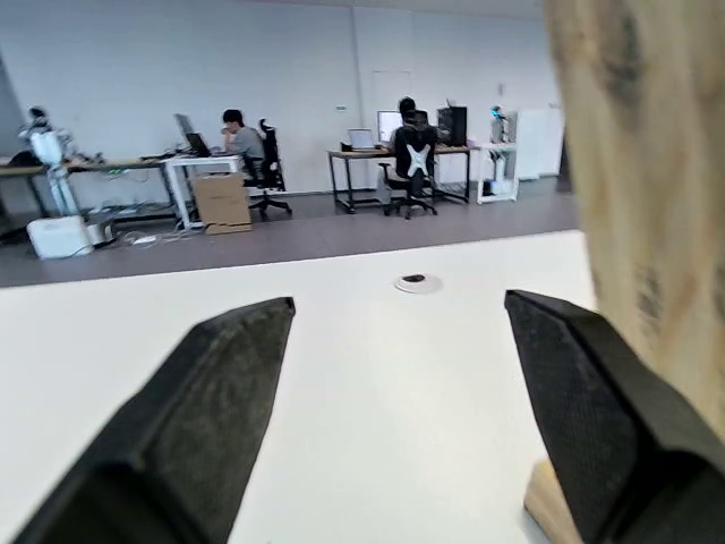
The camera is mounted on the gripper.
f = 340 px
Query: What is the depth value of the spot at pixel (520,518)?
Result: 17.1 centimetres
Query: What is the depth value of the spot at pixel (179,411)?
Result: 5.4 centimetres
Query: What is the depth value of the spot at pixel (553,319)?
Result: 7.1 centimetres
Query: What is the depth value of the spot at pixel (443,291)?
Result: 42.4 centimetres
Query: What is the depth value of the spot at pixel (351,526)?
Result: 16.6 centimetres
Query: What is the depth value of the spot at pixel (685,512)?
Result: 4.5 centimetres
